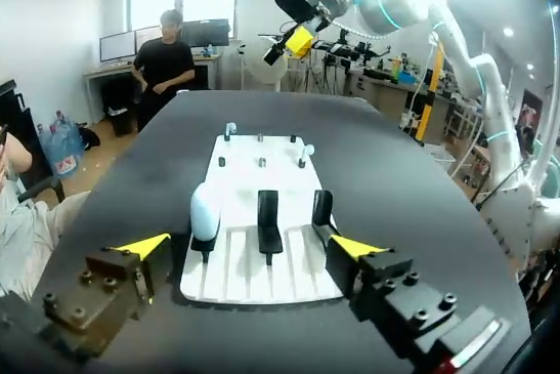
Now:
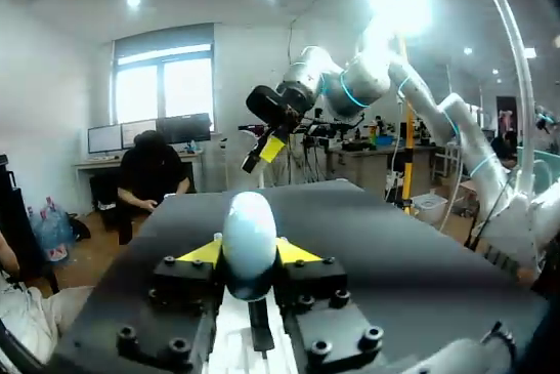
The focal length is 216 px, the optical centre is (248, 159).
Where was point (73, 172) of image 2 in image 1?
[83, 82]
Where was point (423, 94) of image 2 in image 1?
[457, 43]
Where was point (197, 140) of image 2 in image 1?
[214, 45]
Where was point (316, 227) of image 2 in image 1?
[332, 136]
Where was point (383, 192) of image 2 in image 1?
[396, 128]
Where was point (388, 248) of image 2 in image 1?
[401, 175]
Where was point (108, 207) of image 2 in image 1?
[118, 112]
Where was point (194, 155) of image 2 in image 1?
[210, 59]
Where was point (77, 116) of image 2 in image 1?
[88, 27]
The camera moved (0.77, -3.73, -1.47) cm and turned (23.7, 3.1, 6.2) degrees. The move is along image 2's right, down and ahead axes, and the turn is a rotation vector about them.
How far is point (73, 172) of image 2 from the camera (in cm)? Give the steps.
In image 1: (83, 82)
Lens distortion: too large to triangulate
Depth ≈ 201.9 cm
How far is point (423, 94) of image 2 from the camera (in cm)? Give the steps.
In image 1: (457, 43)
Lens distortion: too large to triangulate
Depth ≈ 53.0 cm
